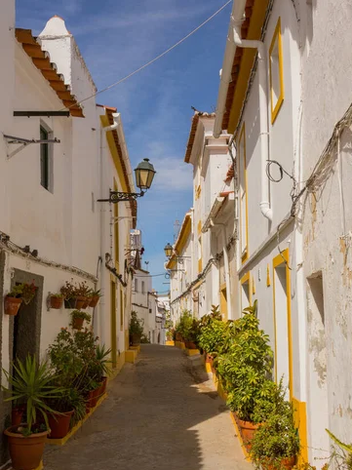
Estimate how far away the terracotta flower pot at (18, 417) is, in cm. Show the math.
Endpoints: (17, 405), (17, 426)
Physical size ≈ 26.1 cm
Size in pixels = 426 - 405 = 21 px
Focal length ≈ 570 px
Distance from the camera = focal length × physical size / size in pixels = 570 × 26.1 / 21 = 708.4 cm
